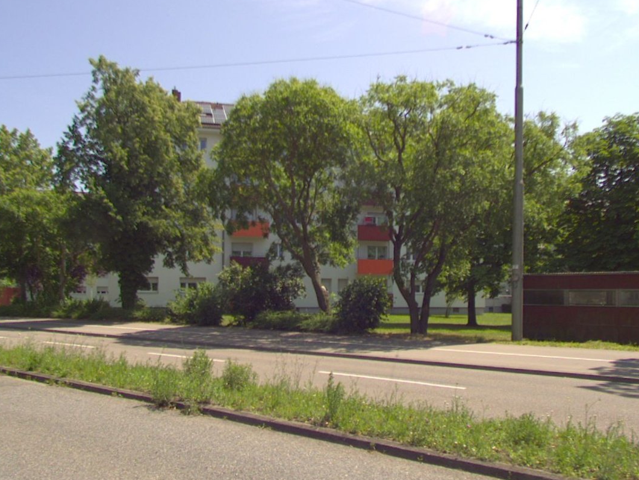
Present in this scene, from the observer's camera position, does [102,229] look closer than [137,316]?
No

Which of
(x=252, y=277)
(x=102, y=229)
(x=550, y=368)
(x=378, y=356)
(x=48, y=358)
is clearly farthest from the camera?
(x=102, y=229)

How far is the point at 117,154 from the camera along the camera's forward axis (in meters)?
28.8

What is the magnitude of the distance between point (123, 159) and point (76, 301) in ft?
31.7

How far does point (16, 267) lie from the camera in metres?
42.2

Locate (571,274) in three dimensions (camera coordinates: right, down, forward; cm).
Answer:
(824, 112, 1975)

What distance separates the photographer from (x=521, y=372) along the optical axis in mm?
10331

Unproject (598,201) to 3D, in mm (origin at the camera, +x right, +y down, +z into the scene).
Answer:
(13204, -1724, 28781)

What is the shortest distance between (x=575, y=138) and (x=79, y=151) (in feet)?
75.8

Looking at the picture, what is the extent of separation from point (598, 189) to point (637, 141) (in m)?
2.69

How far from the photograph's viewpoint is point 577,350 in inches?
518

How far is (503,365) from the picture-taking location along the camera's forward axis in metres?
11.2

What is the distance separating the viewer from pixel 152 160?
97.7ft

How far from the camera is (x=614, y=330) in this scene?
18524 mm

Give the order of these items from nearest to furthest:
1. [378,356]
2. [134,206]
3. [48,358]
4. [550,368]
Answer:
[48,358]
[550,368]
[378,356]
[134,206]

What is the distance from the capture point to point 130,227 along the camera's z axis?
30.4 m

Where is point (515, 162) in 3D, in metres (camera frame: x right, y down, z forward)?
(6.11, -2.32, 19.06)

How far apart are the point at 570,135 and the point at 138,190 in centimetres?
2054

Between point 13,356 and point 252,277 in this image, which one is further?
point 252,277

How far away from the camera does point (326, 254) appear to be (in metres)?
29.6

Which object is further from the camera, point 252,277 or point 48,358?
point 252,277

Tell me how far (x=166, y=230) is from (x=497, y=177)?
1853 centimetres

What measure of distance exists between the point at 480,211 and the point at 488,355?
644 centimetres
